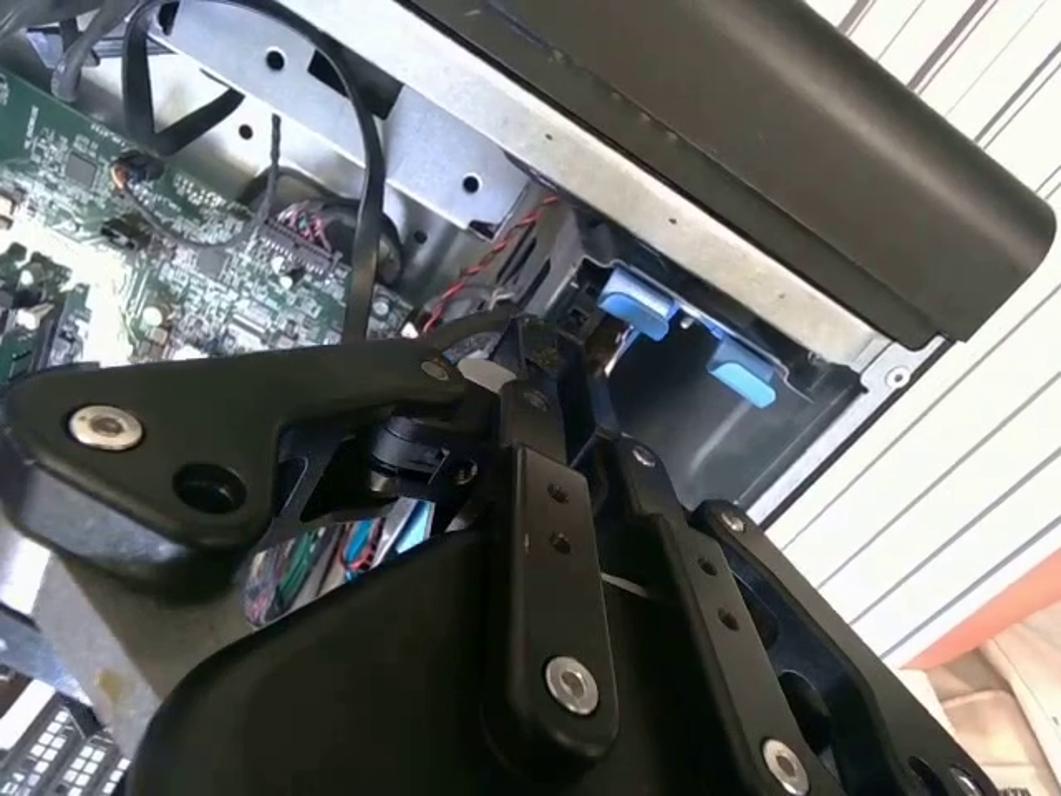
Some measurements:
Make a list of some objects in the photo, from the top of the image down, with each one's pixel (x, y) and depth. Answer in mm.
1. black ribbon cable: [138, 100], 185 mm
2. green circuit board: [57, 160], 264 mm
3. blue plastic latch: [645, 309], 142 mm
4. green circuit board: [43, 319], 286 mm
5. blue plastic latch: [736, 367], 148 mm

